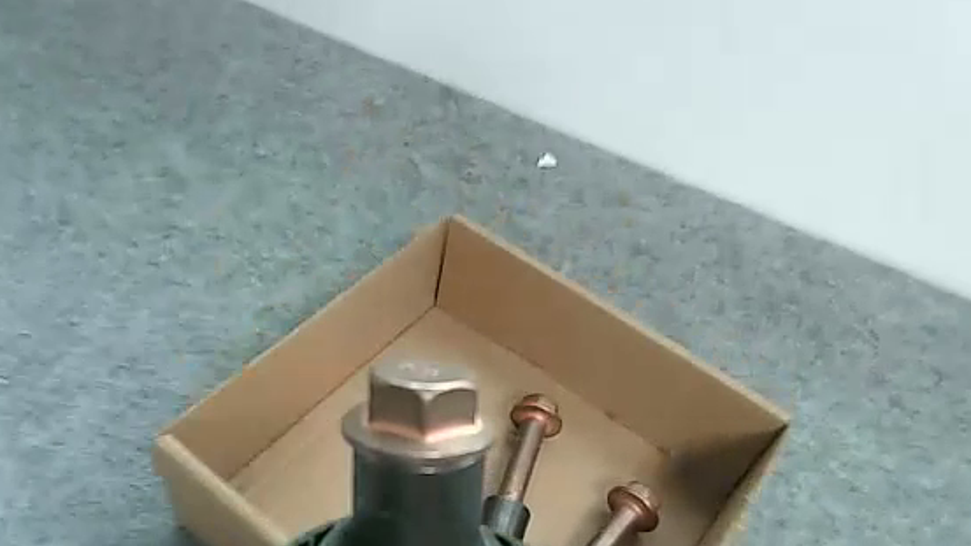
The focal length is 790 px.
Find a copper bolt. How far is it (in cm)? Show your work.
Pixel: (534, 416)
Edges: (522, 502), (540, 396)
Span in the image = sqrt((540 - 522)^2 + (502 - 396)^2) = 108 px
Physical span ≈ 4.2 cm
Depth = focal length * physical span / span in the image = 790 * 4.2 / 108 = 30.7 cm
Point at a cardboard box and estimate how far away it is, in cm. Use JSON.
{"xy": [253, 462], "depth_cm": 29.0}
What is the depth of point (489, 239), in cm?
30.8
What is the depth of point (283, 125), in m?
0.425
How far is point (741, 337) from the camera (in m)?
0.365
